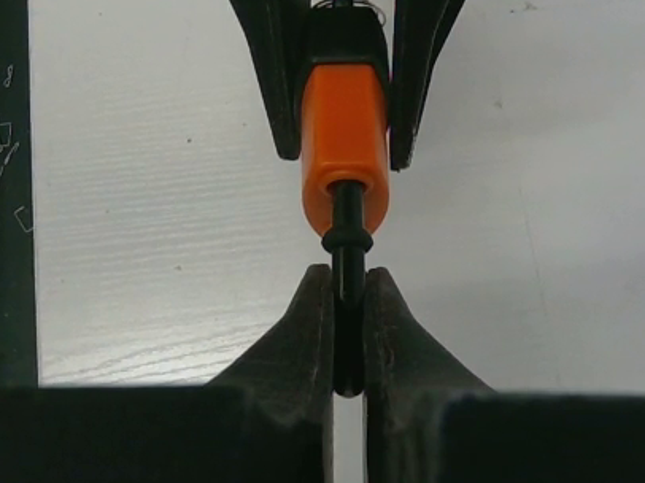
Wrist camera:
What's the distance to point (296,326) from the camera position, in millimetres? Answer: Close to 105 mm.
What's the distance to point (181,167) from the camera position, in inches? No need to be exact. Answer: That's 12 in.
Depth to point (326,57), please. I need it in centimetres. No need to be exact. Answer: Looks like 14 cm.
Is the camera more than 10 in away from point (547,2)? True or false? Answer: true
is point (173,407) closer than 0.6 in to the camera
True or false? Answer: false
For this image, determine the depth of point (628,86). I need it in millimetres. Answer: Maybe 318 mm.
